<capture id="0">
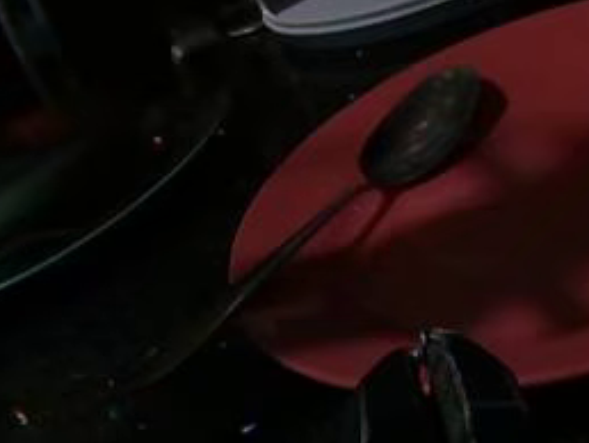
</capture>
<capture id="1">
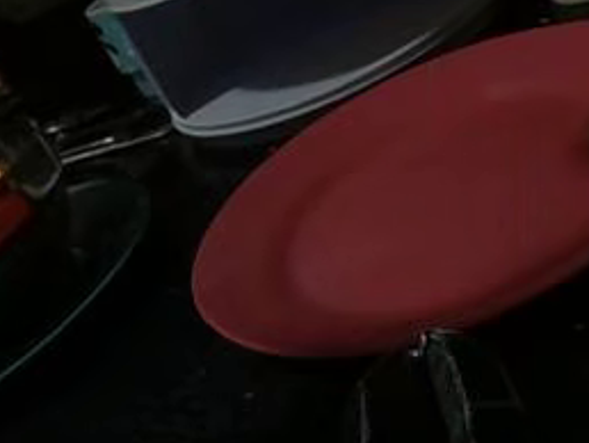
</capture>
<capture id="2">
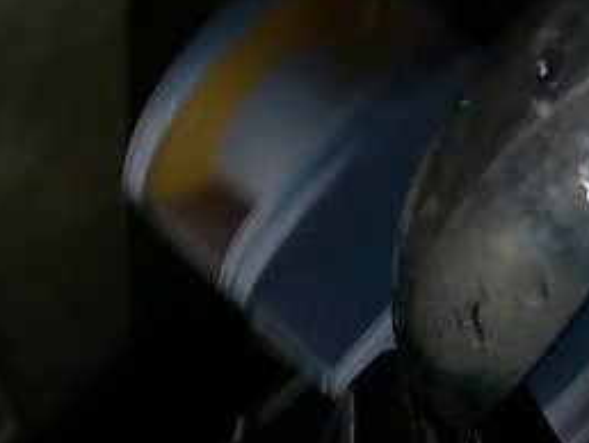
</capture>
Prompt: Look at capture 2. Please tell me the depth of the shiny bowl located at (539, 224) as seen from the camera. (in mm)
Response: 81

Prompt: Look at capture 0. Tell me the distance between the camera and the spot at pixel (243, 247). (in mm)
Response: 331

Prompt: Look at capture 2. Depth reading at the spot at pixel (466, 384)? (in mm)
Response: 84

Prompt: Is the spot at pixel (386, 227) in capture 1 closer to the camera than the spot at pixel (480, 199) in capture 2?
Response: No

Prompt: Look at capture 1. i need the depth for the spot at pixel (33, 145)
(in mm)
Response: 476

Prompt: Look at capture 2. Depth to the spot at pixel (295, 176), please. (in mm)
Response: 546

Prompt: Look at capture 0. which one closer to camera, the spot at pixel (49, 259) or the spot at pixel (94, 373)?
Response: spot at pixel (94, 373)

